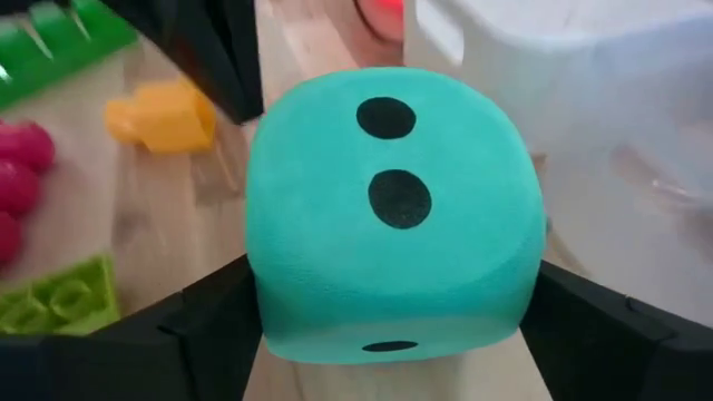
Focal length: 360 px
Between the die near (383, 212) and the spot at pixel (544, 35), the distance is 4.8 inches.
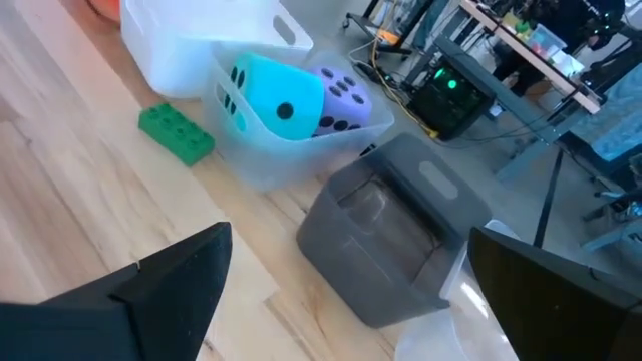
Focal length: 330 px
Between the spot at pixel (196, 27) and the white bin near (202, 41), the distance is 5.9 inches.
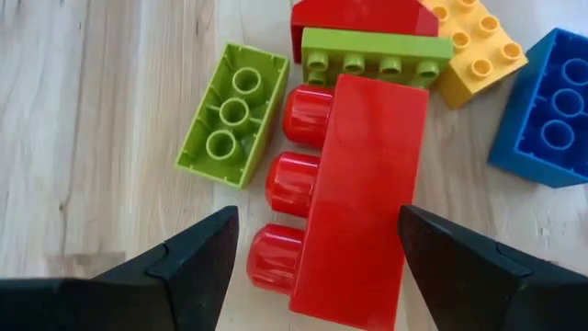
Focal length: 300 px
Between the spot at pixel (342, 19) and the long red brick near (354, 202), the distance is 3.1 inches.
